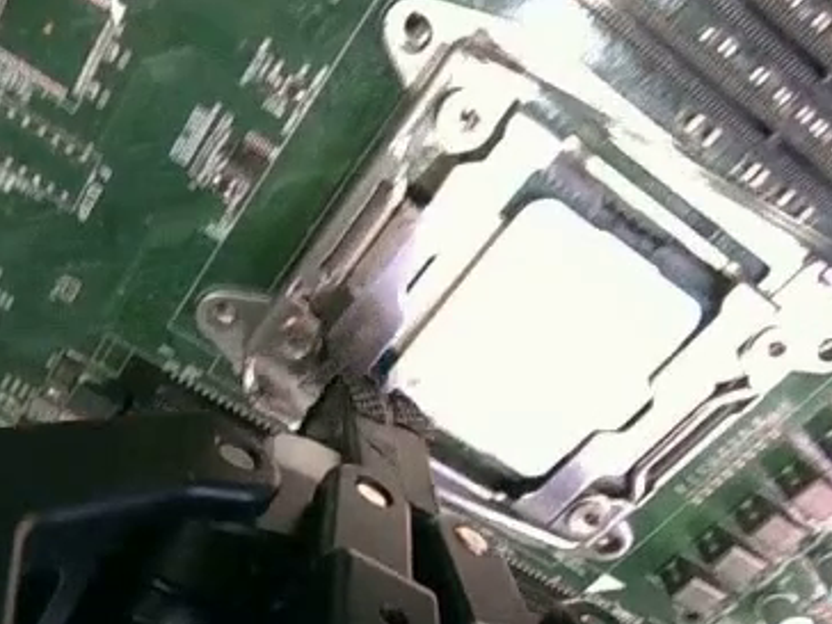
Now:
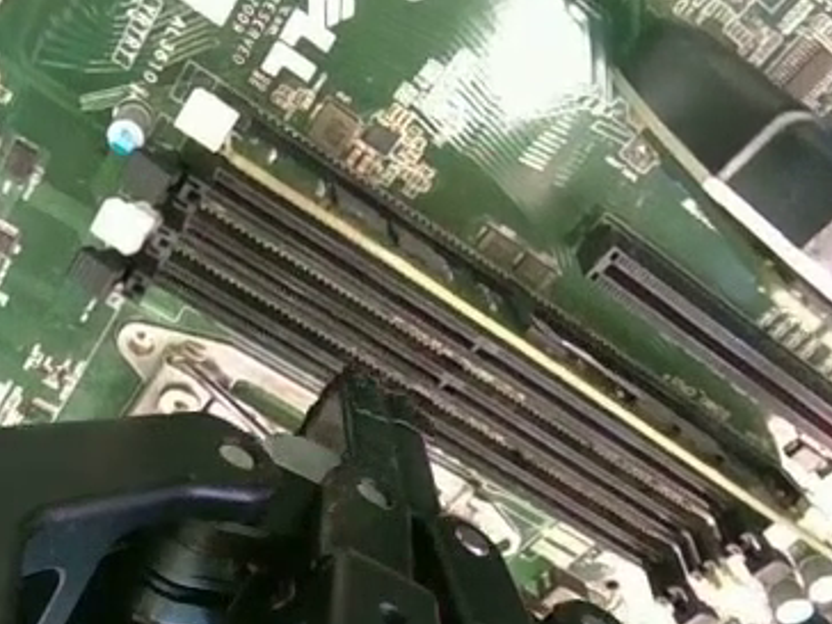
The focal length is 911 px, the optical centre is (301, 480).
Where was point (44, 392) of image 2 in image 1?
[262, 122]
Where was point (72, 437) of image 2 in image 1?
on the gripper
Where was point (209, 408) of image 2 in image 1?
[509, 120]
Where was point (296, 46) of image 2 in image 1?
out of view
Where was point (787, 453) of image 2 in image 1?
out of view
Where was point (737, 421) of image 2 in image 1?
out of view
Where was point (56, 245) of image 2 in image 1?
out of view
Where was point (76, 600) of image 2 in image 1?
on the gripper
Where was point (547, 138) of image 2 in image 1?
out of view
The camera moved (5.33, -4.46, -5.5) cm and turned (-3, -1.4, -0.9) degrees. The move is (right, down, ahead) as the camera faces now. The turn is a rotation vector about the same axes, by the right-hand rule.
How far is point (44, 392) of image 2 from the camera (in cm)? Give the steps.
Match in image 1: (262, 122)
Lens distortion: small
Without the rotation = (262, 122) rotated by (3, 1.4, 0.9) degrees = (290, 66)
Disparity in y = 66 − 392 = -326 px
Pixels from centre = 66 − 480 = -414 px
Depth = (focal length × move down − pixels from centre × move ahead) ÷ disparity = (911 × (-4.46) − (-414) × (-5.5)) ÷ (-326) = (-4063.06 − 2277) ÷ (-326) = -6340.06 ÷ (-326) = 19.4 cm
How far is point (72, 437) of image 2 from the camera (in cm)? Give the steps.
Match in image 1: it moves with the camera, so can't triangulate
Estimated depth ≈ 9.9 cm
